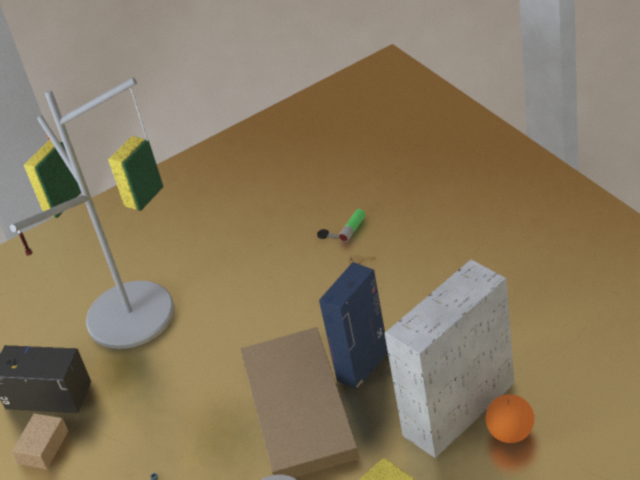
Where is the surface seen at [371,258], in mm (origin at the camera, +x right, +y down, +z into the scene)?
(84, 30, 2046)

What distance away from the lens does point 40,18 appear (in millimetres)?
4042

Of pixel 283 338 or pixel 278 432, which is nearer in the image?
pixel 278 432

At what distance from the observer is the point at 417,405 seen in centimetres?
168.2

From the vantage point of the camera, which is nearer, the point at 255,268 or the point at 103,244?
the point at 103,244

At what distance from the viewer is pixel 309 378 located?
6.050ft

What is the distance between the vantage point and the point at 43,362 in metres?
1.881

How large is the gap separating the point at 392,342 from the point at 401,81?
88.4cm

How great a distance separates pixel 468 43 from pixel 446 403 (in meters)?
2.045

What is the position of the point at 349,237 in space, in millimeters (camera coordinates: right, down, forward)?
(49, -4, 2083)

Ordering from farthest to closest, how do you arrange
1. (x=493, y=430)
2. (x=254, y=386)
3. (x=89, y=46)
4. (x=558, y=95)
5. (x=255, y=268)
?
(x=89, y=46), (x=558, y=95), (x=255, y=268), (x=254, y=386), (x=493, y=430)

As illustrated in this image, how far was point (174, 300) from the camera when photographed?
205.0 cm

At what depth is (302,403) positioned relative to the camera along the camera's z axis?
1.811 metres

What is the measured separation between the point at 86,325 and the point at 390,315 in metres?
0.490

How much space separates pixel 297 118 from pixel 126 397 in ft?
2.286

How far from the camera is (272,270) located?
81.33 inches

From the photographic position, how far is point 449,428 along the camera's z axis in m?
1.729
